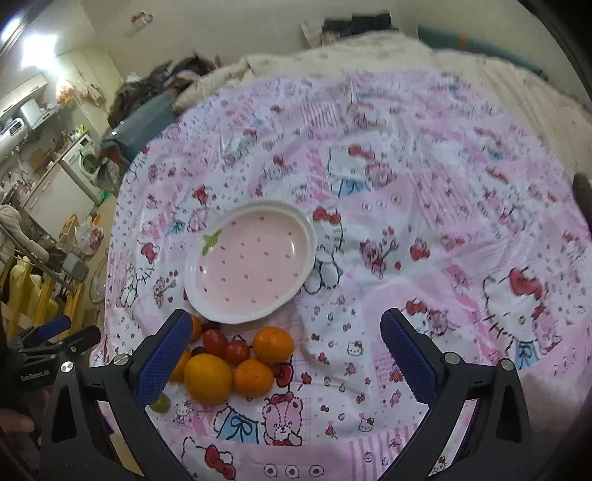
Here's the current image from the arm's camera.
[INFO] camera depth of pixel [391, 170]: 12.5 inches
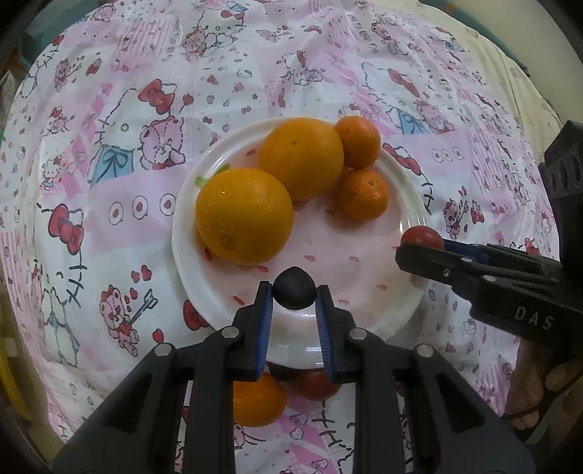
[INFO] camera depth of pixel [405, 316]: 5.5 inches
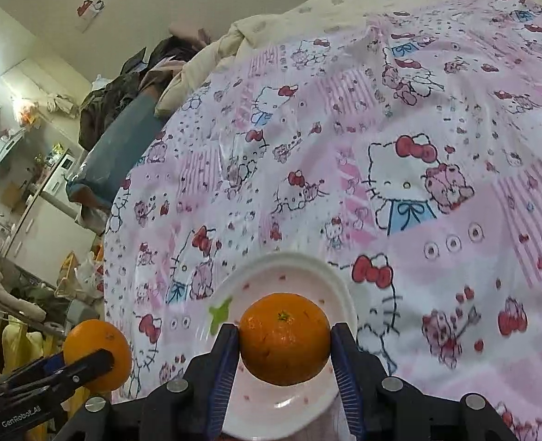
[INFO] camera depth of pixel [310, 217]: 13.3 inches
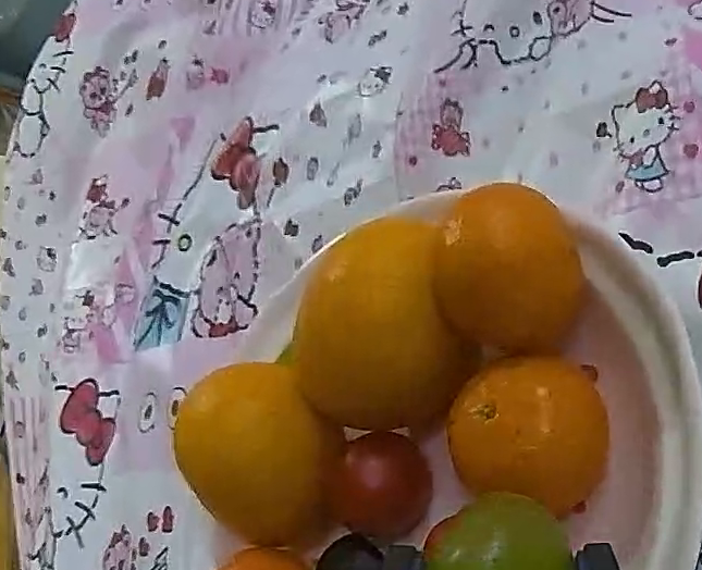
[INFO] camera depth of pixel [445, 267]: 6.8 inches
